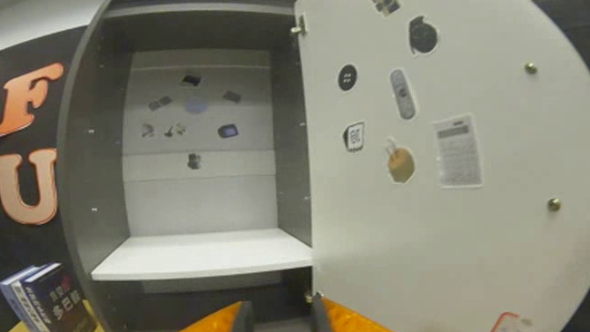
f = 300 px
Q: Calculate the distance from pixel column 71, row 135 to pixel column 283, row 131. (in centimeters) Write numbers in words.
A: Forty-six centimetres.
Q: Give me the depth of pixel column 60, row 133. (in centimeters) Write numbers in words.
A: Thirty-one centimetres.
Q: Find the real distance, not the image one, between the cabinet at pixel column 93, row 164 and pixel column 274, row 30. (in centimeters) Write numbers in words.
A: Fifty-two centimetres.
